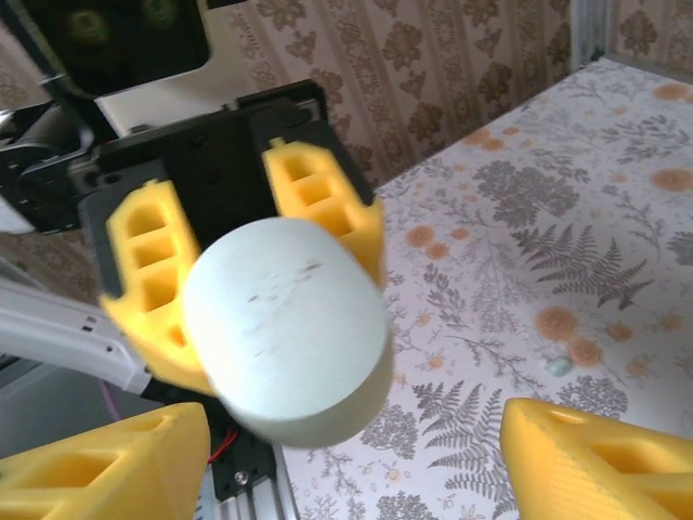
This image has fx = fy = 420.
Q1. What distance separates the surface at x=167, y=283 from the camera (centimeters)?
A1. 11.4 cm

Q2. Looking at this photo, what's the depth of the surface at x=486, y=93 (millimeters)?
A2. 750 mm

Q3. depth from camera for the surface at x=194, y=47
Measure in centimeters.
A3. 12.3 cm

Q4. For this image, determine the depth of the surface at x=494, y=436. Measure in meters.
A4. 0.390 m

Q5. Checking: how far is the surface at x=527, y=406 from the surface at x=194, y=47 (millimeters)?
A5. 129 mm

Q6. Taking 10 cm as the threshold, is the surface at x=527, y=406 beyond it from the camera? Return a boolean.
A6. false

